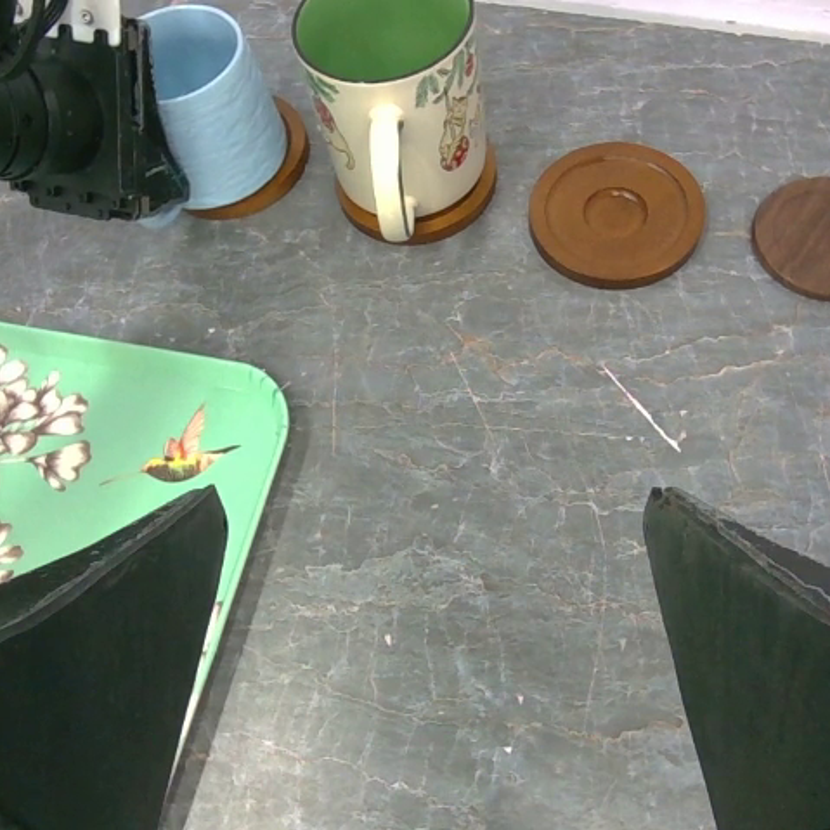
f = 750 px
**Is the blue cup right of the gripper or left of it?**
Left

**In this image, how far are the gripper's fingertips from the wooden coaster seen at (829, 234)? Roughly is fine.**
Approx. 16 inches

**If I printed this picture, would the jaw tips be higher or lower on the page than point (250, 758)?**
Higher

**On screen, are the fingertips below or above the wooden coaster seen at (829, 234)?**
Below

